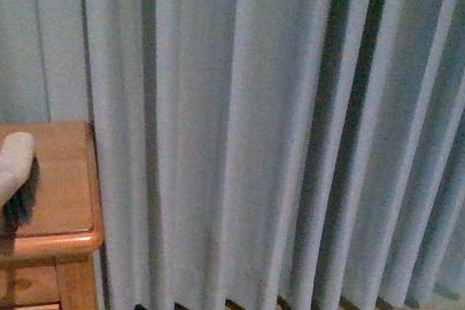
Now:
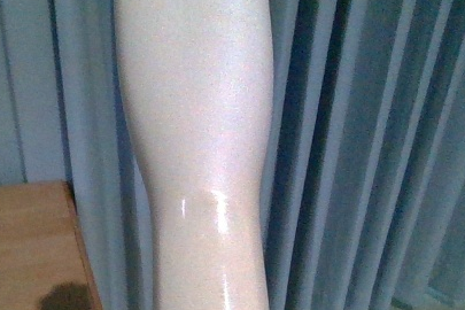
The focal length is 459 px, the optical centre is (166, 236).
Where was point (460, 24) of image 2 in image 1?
out of view
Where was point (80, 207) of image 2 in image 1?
[101, 148]
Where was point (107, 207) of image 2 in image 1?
[128, 151]
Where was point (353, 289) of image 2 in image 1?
[390, 269]
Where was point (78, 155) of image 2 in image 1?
[100, 92]
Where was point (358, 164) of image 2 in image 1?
[401, 125]
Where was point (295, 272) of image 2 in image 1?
[327, 243]
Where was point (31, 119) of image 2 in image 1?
[56, 55]
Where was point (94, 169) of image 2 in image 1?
[116, 108]
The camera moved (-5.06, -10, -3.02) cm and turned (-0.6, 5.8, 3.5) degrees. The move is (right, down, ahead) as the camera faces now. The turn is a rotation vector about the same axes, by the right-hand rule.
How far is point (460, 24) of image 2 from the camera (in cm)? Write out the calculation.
Same point in image 1: out of view, so can't triangulate
Depth by eye ≈ 82.3 cm
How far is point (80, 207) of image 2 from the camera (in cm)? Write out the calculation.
Same point in image 1: (101, 148)
Lens distortion: small
Without the rotation = (101, 148) rotated by (0.6, -5.8, -3.5) degrees = (47, 147)
Parallax in y = 147 − 207 = -60 px
Pixels from centre = 147 − 236 = -89 px
Depth = (focal length × move down − pixels from centre × move ahead) ÷ parallax = (459 × (-10) − (-89) × (-3.02)) ÷ (-60) = (-4590 − 268.78) ÷ (-60) = -4858.78 ÷ (-60) = 81.0 cm
